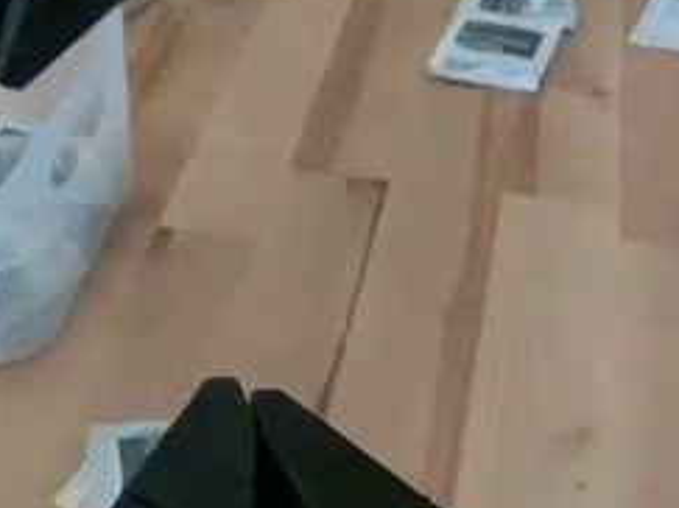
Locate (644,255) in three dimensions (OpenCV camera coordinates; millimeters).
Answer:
(107, 1, 349)

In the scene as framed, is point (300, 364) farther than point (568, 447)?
Yes

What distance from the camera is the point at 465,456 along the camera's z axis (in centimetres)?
28.8

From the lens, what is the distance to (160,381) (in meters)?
0.309

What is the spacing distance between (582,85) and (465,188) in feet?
0.289

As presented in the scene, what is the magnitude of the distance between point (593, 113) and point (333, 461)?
35.0 centimetres

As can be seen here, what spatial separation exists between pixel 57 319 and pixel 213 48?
19.1cm

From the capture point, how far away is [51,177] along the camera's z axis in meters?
0.291

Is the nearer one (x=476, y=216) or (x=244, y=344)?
(x=244, y=344)

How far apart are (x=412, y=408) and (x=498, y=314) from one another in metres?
0.052

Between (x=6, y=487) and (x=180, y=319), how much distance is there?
0.087 metres

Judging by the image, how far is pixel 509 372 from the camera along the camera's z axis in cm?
31.1

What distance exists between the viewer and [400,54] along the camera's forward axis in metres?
0.448

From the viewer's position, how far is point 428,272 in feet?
1.130

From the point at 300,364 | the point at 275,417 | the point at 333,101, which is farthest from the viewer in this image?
the point at 333,101

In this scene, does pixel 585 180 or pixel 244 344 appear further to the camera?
pixel 585 180

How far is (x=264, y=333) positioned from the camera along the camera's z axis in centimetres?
32.3

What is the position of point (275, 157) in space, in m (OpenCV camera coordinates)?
(-0.029, -0.042, 0.394)

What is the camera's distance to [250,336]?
0.323 metres

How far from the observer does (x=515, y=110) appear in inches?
16.29

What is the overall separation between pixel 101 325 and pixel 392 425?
11.2cm

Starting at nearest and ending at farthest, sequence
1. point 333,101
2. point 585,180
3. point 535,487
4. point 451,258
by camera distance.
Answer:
point 535,487, point 451,258, point 585,180, point 333,101

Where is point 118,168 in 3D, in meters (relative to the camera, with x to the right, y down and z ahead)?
(-0.091, -0.035, 0.362)
